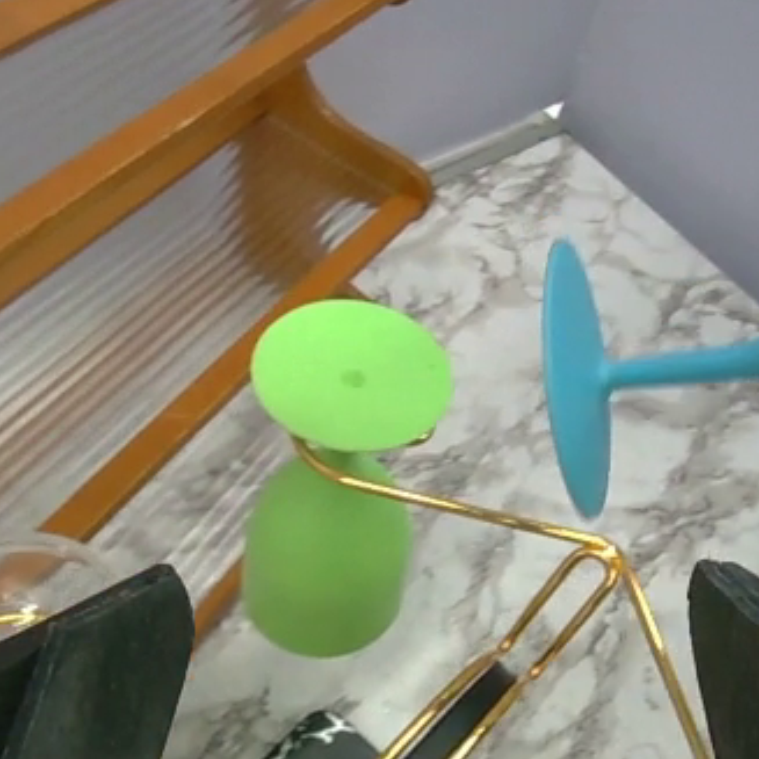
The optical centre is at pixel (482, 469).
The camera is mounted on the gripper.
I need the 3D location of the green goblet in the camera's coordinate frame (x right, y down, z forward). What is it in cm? (-4.9, -3.5, 34.4)
